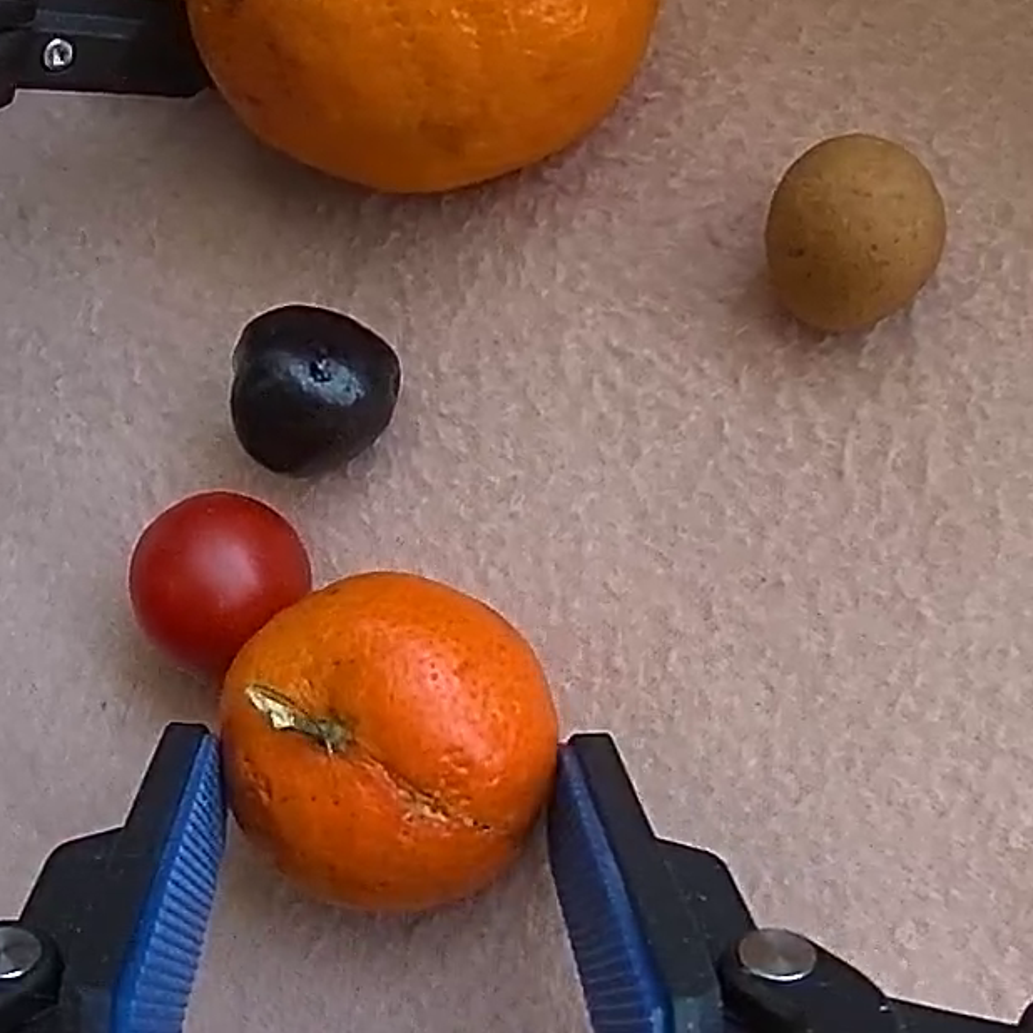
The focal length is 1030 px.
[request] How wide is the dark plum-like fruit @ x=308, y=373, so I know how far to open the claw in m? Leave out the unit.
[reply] 0.022
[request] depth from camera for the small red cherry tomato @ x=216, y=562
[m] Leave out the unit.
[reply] 0.131
